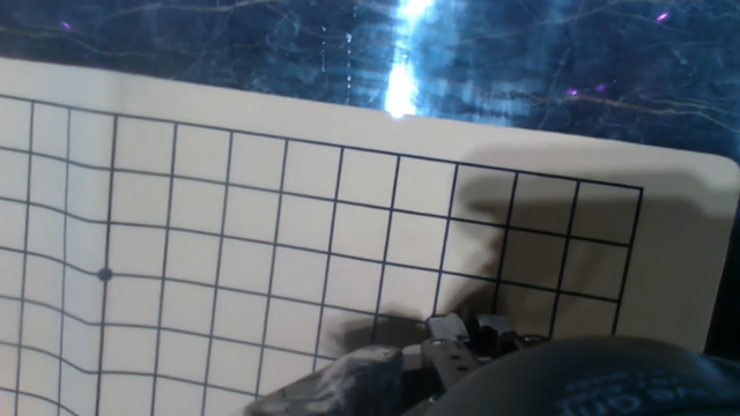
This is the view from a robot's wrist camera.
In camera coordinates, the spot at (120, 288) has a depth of 233 mm.
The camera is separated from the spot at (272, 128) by 218 mm.
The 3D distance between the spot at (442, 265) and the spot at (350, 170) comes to 54 mm.
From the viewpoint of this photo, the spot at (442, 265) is 216 mm away.
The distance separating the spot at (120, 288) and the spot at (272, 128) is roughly 99 mm.
